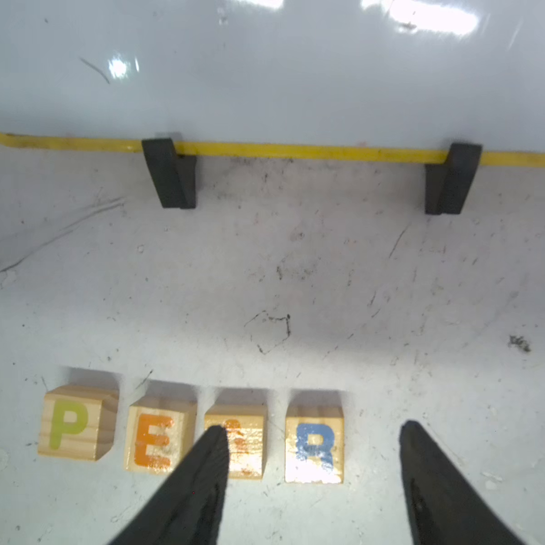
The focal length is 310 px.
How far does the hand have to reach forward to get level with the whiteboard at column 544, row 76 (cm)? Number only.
8.1
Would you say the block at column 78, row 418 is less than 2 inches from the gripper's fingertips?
No.
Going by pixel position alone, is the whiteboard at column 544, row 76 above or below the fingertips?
Above.
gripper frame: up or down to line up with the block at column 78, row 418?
down
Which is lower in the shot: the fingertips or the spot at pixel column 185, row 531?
The spot at pixel column 185, row 531.
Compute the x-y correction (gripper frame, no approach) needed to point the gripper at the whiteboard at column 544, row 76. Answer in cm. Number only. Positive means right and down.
9.4, -9.7
